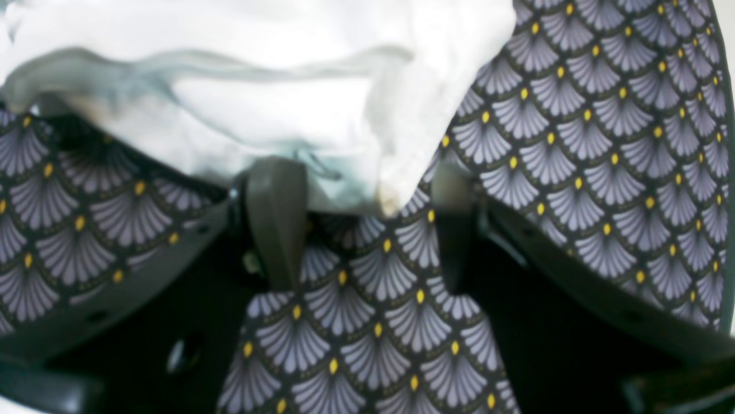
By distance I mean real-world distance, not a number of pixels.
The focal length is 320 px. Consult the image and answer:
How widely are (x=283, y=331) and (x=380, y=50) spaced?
12.5cm

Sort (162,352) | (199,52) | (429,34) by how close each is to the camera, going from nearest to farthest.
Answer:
(162,352)
(199,52)
(429,34)

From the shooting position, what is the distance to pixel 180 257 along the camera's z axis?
0.07 m

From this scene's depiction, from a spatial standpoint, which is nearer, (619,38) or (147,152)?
(147,152)

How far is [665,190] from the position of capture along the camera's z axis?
17.5cm

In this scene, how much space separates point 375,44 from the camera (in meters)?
0.12

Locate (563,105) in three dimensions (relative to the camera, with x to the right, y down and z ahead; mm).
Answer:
(108, -56, 173)

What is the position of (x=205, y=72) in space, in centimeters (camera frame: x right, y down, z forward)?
(-6.2, -5.1, 11.9)

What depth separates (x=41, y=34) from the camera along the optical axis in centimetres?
11.0

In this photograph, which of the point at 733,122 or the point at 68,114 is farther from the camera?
the point at 733,122

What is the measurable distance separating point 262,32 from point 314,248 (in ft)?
0.31

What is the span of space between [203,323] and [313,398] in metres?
0.09

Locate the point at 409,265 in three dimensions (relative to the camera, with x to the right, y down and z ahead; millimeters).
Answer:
(20, 28, 153)

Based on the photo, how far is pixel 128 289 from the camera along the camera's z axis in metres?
0.06

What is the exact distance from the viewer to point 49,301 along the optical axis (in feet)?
0.43

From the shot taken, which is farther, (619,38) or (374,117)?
(619,38)

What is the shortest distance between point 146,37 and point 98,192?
71 millimetres

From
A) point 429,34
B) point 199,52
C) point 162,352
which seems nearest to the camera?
point 162,352

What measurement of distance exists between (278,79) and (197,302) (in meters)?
0.09

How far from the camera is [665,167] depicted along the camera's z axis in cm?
17.6

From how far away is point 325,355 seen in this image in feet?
0.47

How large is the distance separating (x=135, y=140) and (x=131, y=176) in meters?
0.02

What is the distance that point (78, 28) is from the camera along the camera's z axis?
113mm
